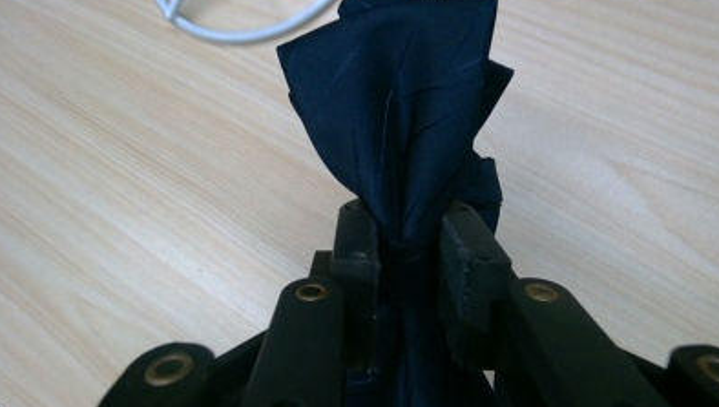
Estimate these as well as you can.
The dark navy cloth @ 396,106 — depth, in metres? 0.085 m
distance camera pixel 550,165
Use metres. 0.181 m
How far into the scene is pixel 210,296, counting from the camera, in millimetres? 198 mm
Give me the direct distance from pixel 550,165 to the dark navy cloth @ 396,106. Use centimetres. 12.5 cm
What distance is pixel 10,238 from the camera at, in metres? 0.227 m
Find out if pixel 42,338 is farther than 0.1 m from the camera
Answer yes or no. Yes
